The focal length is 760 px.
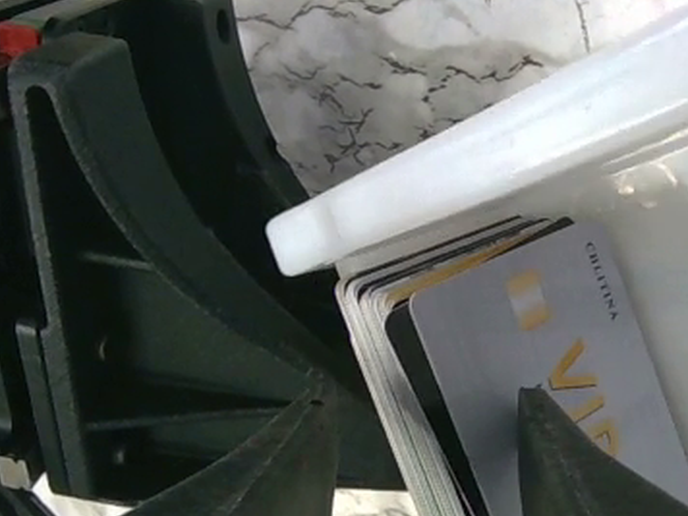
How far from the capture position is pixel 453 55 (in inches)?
7.58

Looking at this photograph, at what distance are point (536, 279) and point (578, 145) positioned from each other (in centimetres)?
6.1

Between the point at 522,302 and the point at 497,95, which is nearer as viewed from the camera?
the point at 522,302

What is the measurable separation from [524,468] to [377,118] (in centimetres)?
12.4

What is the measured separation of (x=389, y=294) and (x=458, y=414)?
0.083 ft

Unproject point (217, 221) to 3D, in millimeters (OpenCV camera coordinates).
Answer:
(-31, -9, 200)

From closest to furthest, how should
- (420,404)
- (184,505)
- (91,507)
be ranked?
(184,505) < (420,404) < (91,507)

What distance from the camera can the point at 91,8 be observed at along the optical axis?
0.524ft

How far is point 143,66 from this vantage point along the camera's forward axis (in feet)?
0.61

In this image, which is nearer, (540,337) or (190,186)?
(540,337)

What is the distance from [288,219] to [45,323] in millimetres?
56

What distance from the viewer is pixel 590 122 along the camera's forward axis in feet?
0.28

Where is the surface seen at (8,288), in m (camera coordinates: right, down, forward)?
(-0.065, 0.006, 0.159)

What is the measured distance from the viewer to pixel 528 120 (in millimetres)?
92

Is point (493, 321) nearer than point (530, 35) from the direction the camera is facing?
Yes

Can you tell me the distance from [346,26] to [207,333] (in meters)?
0.10

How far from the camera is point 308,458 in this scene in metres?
0.12

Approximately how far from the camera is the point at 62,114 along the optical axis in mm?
132

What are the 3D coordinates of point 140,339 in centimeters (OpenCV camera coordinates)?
(-4.2, 1.7, 16.7)

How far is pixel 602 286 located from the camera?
15.6 cm

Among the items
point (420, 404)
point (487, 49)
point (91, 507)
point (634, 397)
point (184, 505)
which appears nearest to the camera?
point (184, 505)

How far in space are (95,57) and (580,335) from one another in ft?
0.34

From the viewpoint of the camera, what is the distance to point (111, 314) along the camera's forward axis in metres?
0.16
